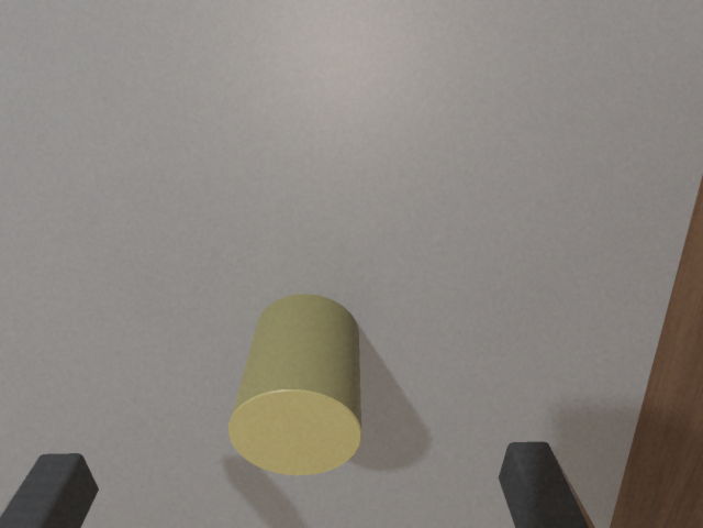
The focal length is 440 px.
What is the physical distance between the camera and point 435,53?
101 mm

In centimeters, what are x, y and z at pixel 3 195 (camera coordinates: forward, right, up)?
(11.9, -9.3, 1.8)

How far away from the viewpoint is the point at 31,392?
0.159 meters

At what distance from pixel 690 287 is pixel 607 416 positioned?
64 mm

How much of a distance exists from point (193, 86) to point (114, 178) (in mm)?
34

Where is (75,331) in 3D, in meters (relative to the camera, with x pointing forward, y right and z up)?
(0.144, -0.090, -0.022)

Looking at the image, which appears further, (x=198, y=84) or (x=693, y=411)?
(x=693, y=411)

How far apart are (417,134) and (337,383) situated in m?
0.065

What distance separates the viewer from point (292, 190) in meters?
0.118

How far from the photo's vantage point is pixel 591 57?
101mm

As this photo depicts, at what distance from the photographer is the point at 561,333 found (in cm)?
14.5

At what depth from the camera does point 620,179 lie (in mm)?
117

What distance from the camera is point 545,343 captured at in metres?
0.148

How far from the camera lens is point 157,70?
0.103 m

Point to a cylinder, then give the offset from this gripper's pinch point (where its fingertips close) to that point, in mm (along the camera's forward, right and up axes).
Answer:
(300,388), offset (-11, 1, 23)

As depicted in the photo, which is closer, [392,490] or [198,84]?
[198,84]

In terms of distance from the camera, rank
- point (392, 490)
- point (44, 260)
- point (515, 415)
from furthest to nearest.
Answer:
point (392, 490)
point (515, 415)
point (44, 260)

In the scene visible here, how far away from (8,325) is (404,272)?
0.128 metres
